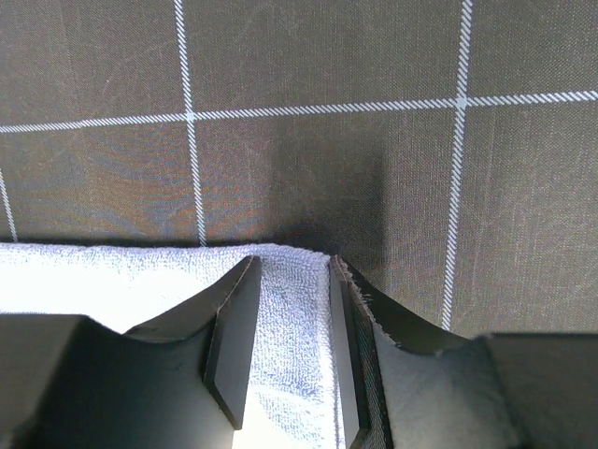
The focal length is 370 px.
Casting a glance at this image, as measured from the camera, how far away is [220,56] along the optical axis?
0.463ft

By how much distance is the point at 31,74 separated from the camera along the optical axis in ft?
0.533

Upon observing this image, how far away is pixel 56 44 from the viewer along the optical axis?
0.156 m

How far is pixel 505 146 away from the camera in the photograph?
0.126m

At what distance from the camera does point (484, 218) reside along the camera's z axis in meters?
0.134

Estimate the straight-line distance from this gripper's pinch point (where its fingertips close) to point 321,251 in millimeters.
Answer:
14

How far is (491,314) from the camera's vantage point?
0.465ft

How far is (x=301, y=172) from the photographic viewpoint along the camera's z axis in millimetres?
145

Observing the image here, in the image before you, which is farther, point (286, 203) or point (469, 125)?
point (286, 203)

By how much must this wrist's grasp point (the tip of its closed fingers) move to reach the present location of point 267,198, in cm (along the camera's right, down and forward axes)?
(-1.1, -2.8, 0.2)

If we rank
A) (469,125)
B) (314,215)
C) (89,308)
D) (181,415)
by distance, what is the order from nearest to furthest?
(181,415) < (469,125) < (314,215) < (89,308)

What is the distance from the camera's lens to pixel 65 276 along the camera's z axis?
176 mm

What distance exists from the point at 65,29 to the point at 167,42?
48 millimetres

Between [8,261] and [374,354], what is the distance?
198 mm

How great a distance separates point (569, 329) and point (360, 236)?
0.086 metres

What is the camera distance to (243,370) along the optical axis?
4.43 inches

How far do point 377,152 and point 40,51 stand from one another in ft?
0.499

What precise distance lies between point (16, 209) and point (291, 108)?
0.498 feet

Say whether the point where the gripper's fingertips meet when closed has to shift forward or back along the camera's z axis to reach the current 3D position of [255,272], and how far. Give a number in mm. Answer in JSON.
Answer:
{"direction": "back", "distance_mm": 18}

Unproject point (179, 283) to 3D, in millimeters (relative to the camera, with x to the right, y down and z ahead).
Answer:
(-54, 27, 162)

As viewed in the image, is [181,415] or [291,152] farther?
[291,152]

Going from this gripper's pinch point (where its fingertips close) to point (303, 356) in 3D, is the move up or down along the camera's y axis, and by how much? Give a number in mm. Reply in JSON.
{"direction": "down", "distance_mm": 38}

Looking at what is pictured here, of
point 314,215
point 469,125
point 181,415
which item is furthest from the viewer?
point 314,215

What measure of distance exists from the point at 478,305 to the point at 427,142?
0.066m

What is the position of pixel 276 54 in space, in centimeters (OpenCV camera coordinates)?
(-0.9, -6.3, 13.6)

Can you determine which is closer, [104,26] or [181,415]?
[181,415]

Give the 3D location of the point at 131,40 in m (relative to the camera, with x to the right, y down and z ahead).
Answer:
(-0.069, -0.075, 0.148)
